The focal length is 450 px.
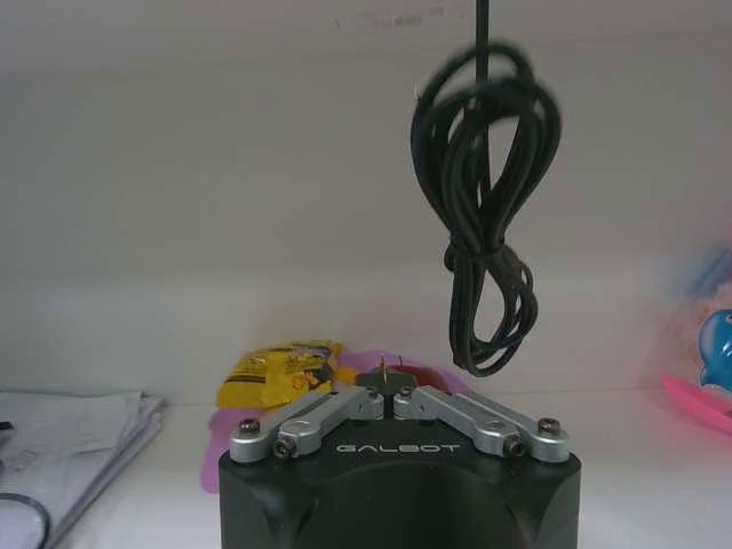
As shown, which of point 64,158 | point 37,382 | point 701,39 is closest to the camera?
point 701,39

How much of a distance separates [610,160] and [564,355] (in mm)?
203

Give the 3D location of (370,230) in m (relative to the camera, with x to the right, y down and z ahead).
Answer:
(0.009, -0.048, 0.449)

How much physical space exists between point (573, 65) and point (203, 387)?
497mm

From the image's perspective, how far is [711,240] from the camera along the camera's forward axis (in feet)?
1.451

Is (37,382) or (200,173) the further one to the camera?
(37,382)

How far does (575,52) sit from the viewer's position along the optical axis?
0.397m

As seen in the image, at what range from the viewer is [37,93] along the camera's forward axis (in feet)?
1.387

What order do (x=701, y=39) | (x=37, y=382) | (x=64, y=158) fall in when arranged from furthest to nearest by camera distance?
(x=37, y=382), (x=64, y=158), (x=701, y=39)

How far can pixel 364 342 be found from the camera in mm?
479

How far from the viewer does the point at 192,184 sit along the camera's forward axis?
1.452 ft

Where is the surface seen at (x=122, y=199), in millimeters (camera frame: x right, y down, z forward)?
(-239, -79, 448)

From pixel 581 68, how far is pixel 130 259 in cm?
47.6

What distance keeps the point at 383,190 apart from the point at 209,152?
173 millimetres

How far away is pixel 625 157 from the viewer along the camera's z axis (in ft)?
1.386

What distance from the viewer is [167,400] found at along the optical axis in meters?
0.510

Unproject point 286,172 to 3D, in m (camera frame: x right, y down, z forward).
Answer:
(-0.073, -0.103, 0.437)

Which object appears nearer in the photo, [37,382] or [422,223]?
[422,223]

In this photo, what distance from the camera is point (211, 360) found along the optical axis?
496 mm

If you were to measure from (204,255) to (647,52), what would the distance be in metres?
0.459

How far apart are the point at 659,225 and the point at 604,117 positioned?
0.123 meters

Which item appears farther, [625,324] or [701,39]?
[625,324]

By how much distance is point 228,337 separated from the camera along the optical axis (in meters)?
0.488
